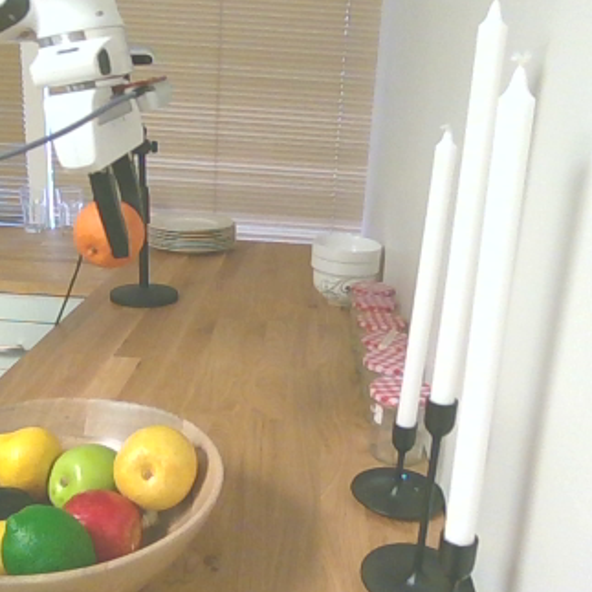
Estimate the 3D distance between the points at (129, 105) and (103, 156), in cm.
14.4
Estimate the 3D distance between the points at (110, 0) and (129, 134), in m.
0.135
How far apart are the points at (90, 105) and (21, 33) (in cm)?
15.3
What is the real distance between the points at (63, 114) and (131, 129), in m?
0.134
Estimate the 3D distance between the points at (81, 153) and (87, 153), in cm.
0.5
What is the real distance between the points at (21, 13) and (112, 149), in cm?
15.0
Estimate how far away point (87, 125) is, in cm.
65.6
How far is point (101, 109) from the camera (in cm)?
69.8
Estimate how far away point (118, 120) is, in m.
0.740
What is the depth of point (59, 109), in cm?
65.6
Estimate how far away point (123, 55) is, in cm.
70.5
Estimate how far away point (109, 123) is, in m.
0.708
